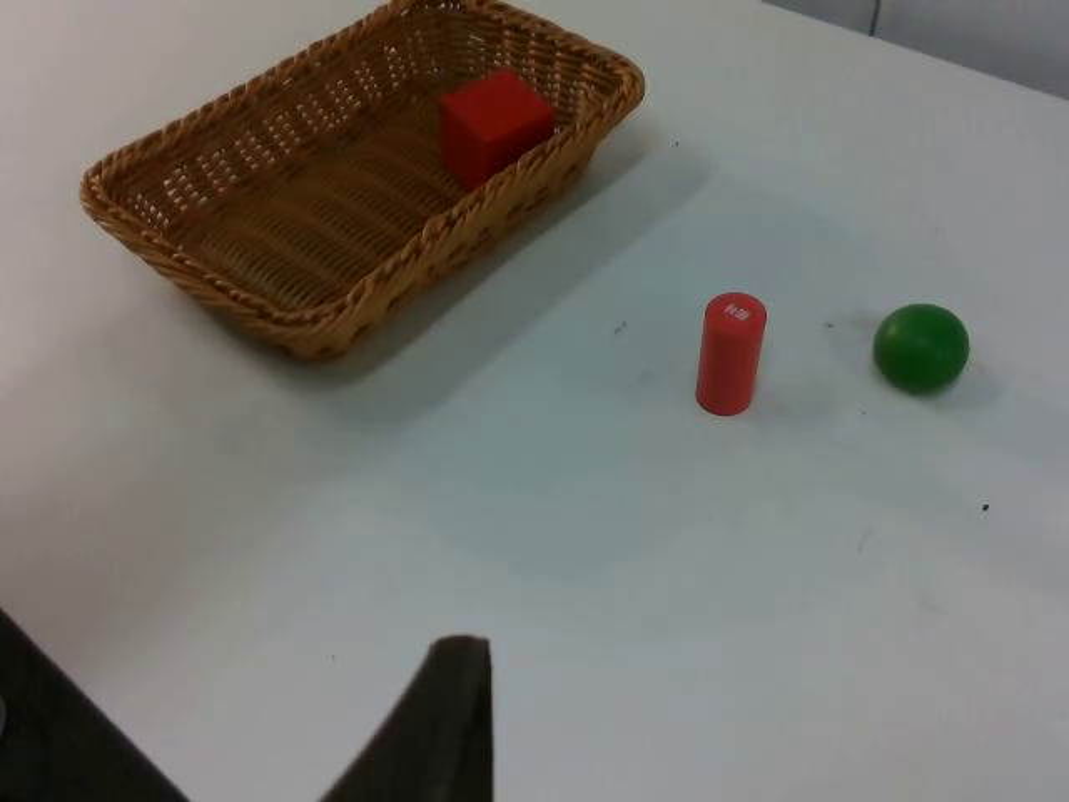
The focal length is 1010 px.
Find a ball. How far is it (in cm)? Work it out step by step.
Position in the image: (922, 341)
Endpoints: (922, 304), (922, 393)
Apparent size = 393 − 304 = 89 px
True size ≈ 4.3 cm
Distance = focal length × true size / apparent size = 1010 × 4.3 / 89 = 48.8 cm
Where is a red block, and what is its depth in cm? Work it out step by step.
Position in the image: (495, 117)
Endpoints: (443, 153), (533, 90)
Apparent size = √((533 − 443)² + (153 − 90)²) = 110 px
True size ≈ 6.5 cm
Distance = focal length × true size / apparent size = 1010 × 6.5 / 110 = 59.7 cm
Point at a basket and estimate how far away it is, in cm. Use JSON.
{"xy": [298, 204], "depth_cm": 61.5}
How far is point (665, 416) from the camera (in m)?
0.51
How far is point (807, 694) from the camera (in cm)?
41.2
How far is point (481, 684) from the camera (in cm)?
10.2
